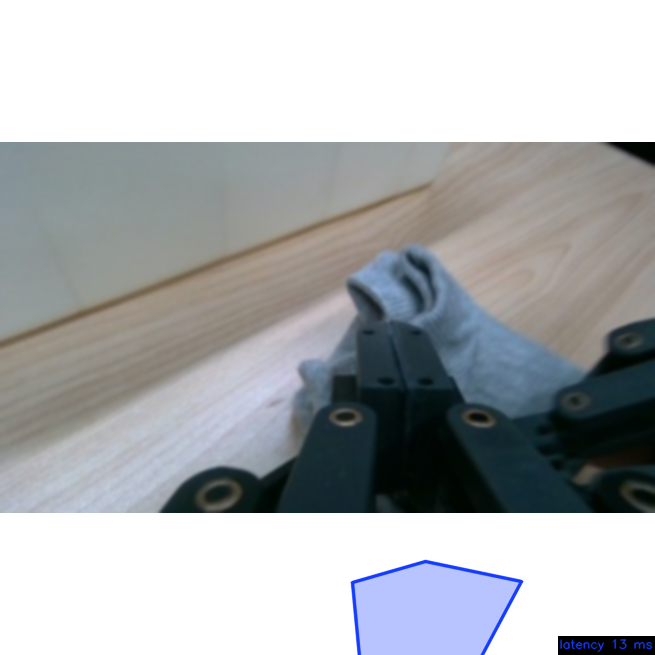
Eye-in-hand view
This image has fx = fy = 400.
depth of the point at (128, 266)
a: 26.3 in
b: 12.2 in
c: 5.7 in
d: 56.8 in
c: 5.7 in
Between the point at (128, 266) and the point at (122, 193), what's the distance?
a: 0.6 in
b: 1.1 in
b: 1.1 in
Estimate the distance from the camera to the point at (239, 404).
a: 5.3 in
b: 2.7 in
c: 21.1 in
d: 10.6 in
a: 5.3 in
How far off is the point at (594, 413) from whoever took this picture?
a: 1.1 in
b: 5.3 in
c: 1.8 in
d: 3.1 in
d: 3.1 in
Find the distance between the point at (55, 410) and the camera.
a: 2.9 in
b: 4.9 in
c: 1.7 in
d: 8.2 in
b: 4.9 in
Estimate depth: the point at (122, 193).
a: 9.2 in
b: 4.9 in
b: 4.9 in
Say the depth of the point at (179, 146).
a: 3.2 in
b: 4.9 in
b: 4.9 in
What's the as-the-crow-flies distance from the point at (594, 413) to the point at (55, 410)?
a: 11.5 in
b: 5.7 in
b: 5.7 in
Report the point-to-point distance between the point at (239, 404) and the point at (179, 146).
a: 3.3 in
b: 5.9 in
a: 3.3 in
